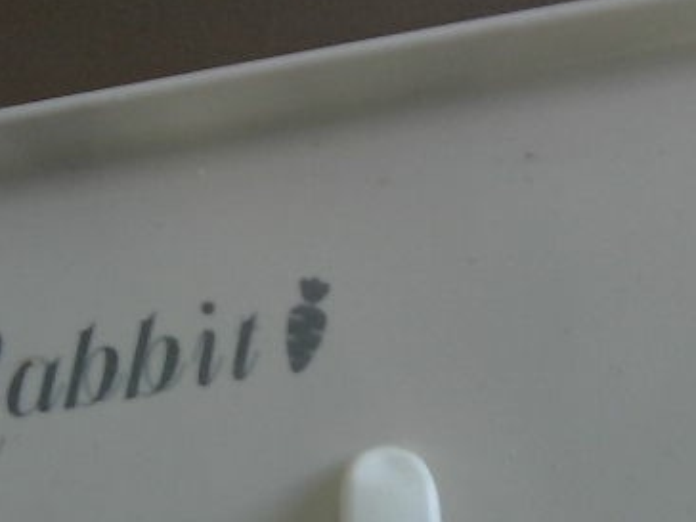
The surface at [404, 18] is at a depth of 7in.
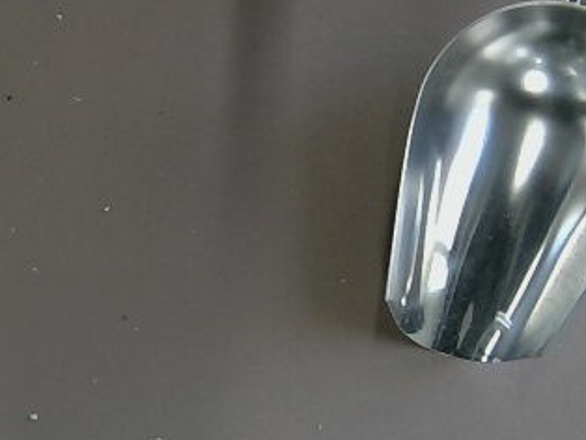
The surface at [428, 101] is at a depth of 14in.
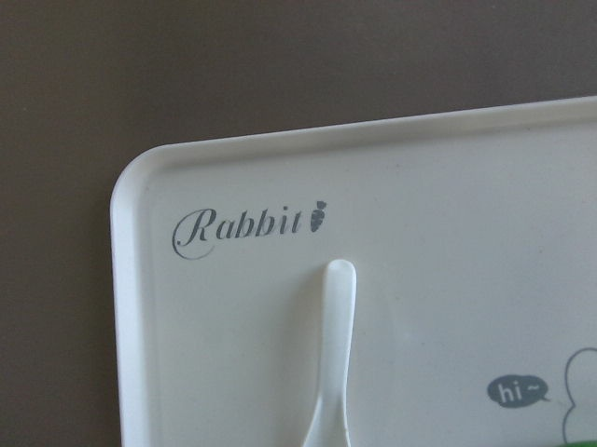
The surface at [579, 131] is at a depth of 9in.
